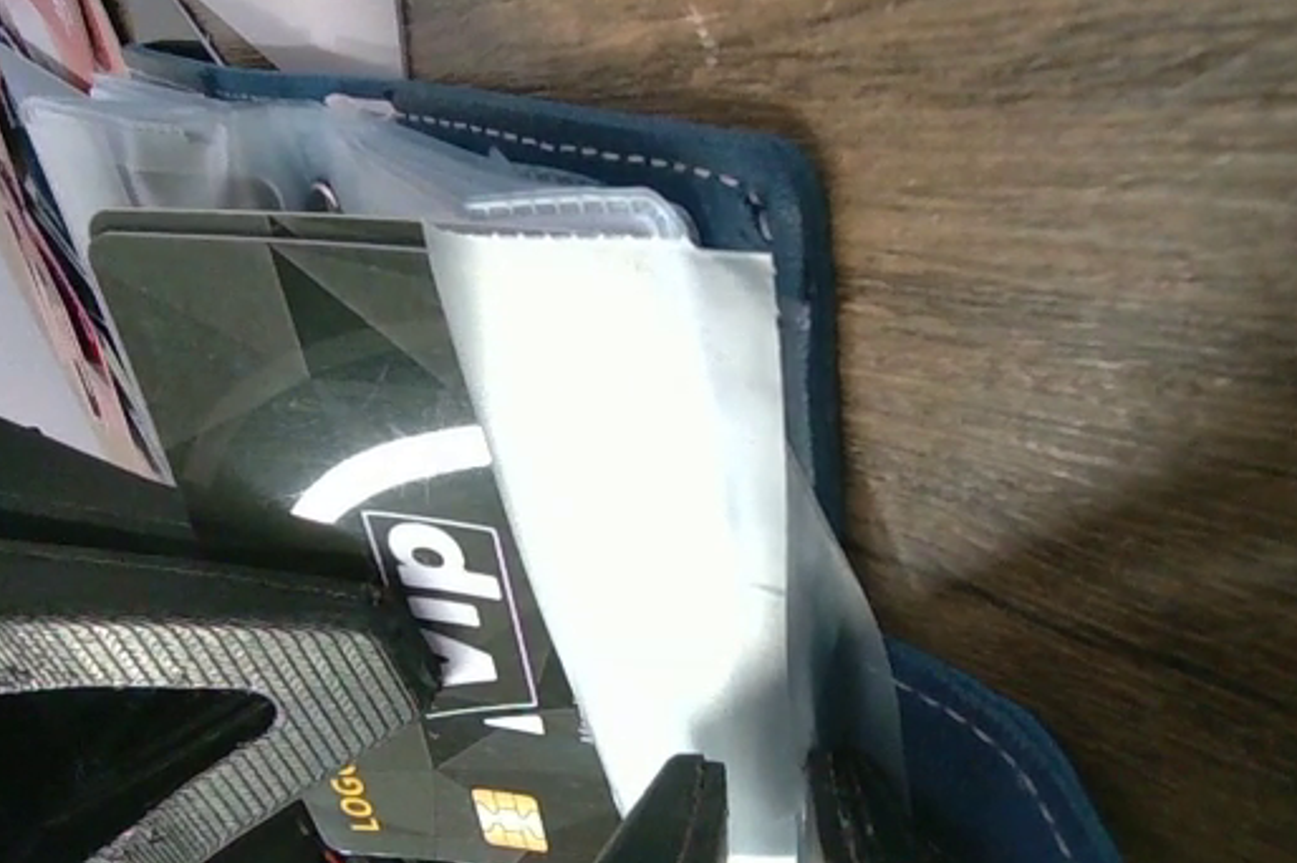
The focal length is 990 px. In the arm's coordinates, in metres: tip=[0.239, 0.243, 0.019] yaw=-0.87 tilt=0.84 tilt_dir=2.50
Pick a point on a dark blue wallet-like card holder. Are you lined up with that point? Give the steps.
Dark blue wallet-like card holder: at (1020, 823)
Where the gripper would land if lowered vertically: (765, 812)
Error right in the picture ≈ 0.023 m
Error up in the picture ≈ 0.019 m
Picture right, in the arm's axes = (cos(yaw), sin(yaw)) = (cos(-0.87), sin(-0.87)) = (0.645, -0.764)
Picture up, in the arm's axes = (-sin(yaw), cos(yaw)) = (0.764, 0.645)
Move = error right · picture right + error up · picture up = 0.023 · (0.645, -0.764) + 0.019 · (0.764, 0.645) = (0.029, -0.005) m
Target = tip + move = (0.239, 0.243) + (0.029, -0.005) = (0.268, 0.238) m
Distance to move = √(0.029² + (-0.005)²) = 0.029 m
Lined up (within 0.02 m)? 0.029 ≥ 0.02, so no
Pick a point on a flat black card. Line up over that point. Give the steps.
Flat black card: at (324, 379)
Where the gripper would land if lowered vertically: (765, 812)
Error right in the picture ≈ -0.044 m
Error up in the picture ≈ 0.037 m
Picture right, in the arm's axes = (cos(yaw), sin(yaw)) = (cos(-0.87), sin(-0.87)) = (0.645, -0.764)
Picture up, in the arm's axes = (-sin(yaw), cos(yaw)) = (0.764, 0.645)
Move = error right · picture right + error up · picture up = -0.044 · (0.645, -0.764) + 0.037 · (0.764, 0.645) = (0.000, 0.057) m
Target = tip + move = (0.239, 0.243) + (0.000, 0.057) = (0.239, 0.300) m
Distance to move = √(0.000² + 0.057²) = 0.057 m
Lined up to begin with (within 0.02 m)? 0.057 ≥ 0.02, so no
